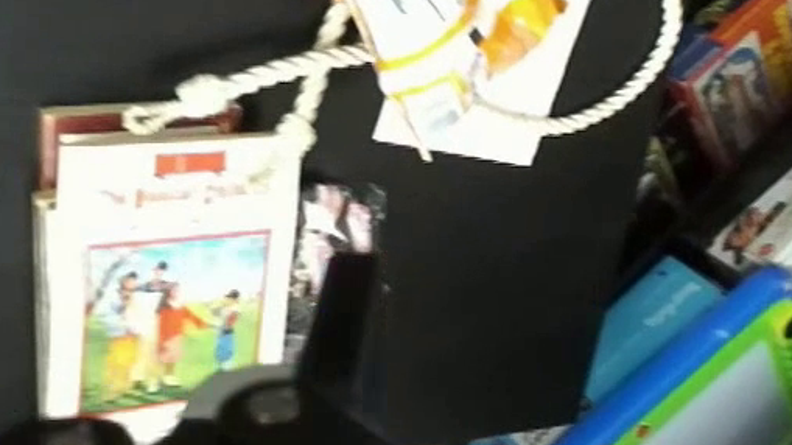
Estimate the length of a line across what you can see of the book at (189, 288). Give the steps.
Actual span: about 13.6 cm
Edges: (47, 287), (288, 289)
Span in pixels = sqrt((288 - 47)^2 + (289 - 287)^2) = 241 px
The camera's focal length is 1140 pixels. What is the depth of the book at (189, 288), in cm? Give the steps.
Depth = focal length * actual span / span in pixels = 1140 * 13.6 / 241 = 64.3 cm
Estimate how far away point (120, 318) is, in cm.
63.0
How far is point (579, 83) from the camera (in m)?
0.80
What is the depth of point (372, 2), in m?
0.62
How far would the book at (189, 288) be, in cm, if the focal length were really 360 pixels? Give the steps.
Depth = focal length * actual span / span in pixels = 360 * 13.6 / 241 = 20.3 cm
